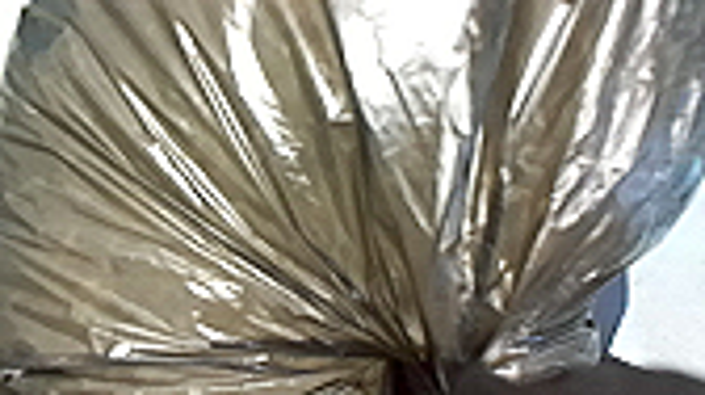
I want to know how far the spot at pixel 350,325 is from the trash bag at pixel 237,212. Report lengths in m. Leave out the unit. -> 0.056
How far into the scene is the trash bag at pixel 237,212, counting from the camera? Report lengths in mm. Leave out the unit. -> 131
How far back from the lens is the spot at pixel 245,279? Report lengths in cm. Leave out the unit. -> 13.2
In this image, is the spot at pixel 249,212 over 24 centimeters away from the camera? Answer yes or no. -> no
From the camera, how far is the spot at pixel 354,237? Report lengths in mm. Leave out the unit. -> 130
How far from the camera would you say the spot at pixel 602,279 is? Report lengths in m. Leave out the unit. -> 0.140
